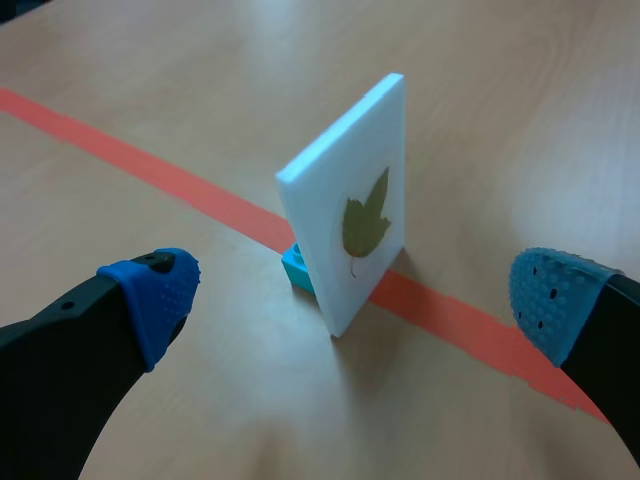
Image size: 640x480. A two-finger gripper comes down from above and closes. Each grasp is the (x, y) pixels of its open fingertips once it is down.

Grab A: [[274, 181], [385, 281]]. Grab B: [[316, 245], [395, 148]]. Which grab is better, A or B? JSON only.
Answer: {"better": "A", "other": "too_narrow"}

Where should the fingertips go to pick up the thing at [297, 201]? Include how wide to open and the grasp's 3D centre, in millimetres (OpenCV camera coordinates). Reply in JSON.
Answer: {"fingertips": [[268, 271], [423, 126]], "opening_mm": 81, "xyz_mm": [10, -19, 135]}

